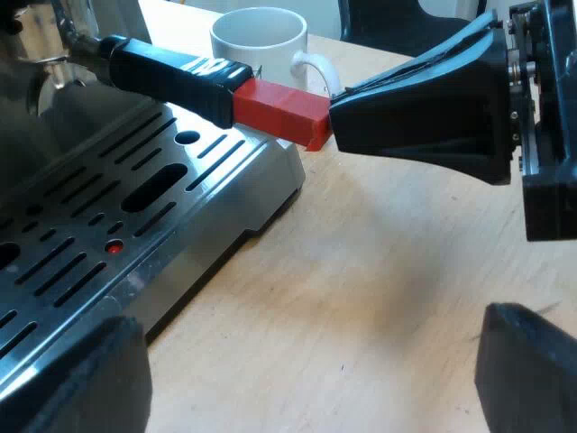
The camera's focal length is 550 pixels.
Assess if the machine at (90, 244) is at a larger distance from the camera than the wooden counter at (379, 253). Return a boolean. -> False
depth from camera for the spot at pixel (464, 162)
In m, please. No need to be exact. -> Around 0.23 m
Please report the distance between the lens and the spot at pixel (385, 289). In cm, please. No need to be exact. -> Around 37 cm
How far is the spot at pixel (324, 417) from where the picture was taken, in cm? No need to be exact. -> Around 30 cm
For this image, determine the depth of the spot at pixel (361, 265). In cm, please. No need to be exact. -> Around 39 cm
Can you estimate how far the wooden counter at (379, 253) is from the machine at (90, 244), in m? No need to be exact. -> Around 0.19 m
